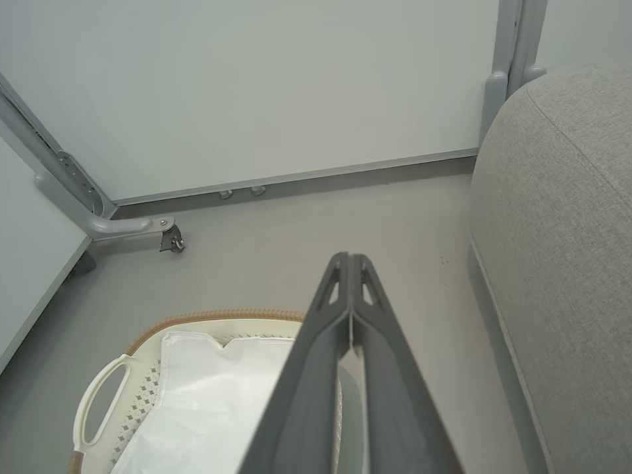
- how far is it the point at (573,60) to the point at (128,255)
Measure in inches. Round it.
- It comes to 42 in.
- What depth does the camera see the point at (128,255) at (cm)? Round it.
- Close to 84 cm.
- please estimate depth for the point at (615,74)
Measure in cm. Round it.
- It's about 28 cm away.
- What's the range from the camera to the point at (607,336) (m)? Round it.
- About 0.20 m.
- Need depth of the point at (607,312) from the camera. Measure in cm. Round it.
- About 20 cm.
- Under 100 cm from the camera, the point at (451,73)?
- Yep.
